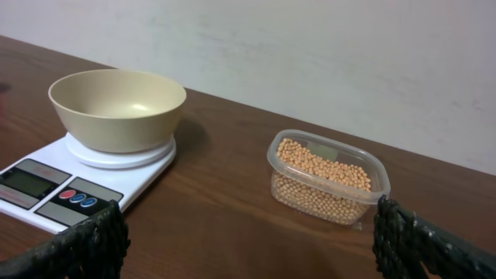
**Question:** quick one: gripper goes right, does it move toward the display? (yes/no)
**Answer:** no

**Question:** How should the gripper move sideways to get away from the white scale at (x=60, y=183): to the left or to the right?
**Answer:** right

